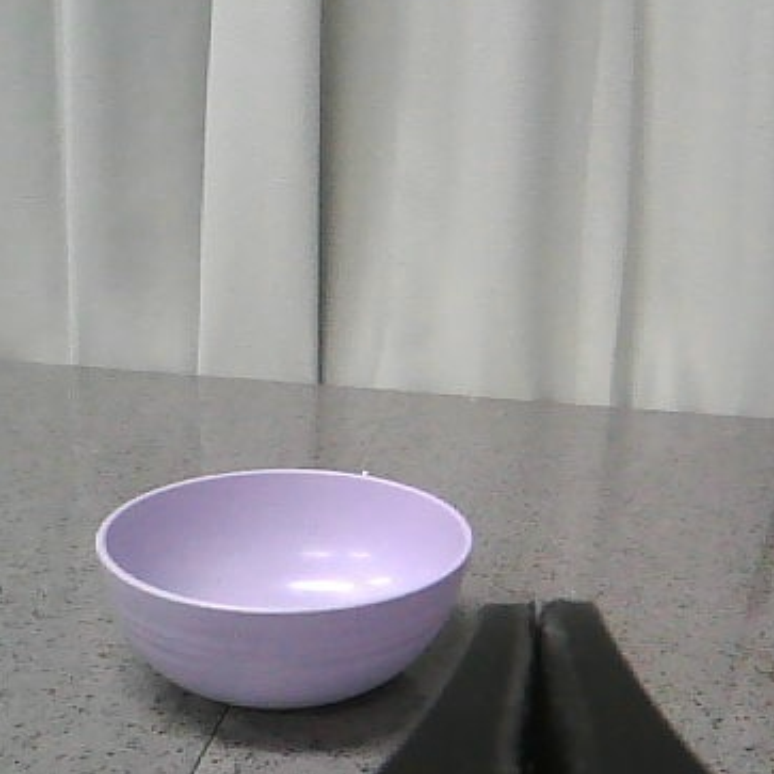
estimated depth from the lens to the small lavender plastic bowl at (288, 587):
0.443 m
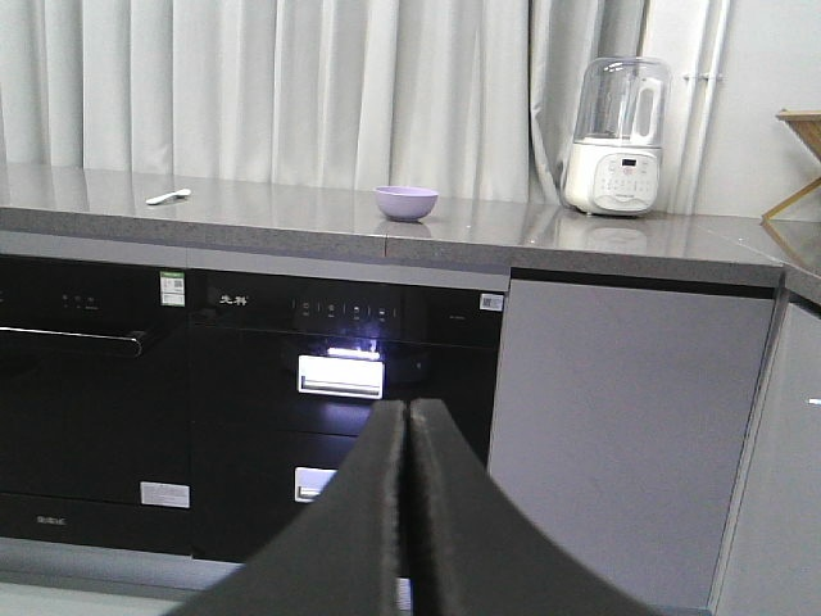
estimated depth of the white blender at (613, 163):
1.491 m
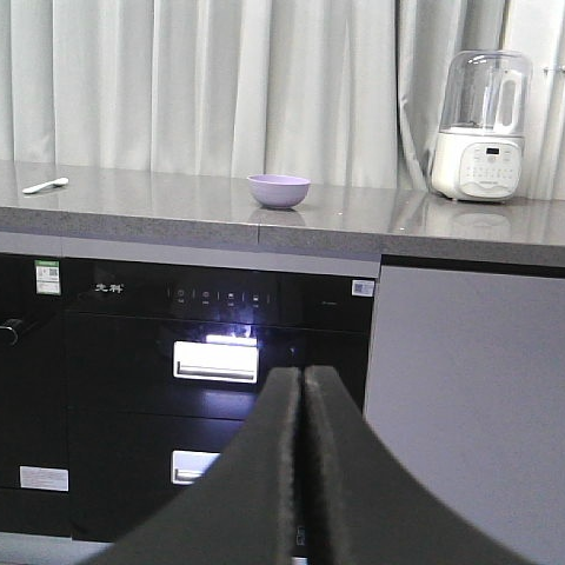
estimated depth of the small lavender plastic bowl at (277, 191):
1.180 m
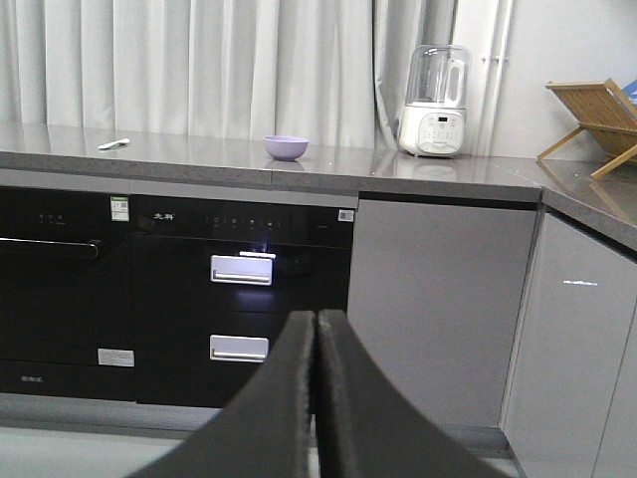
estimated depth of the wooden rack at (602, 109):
1.506 m
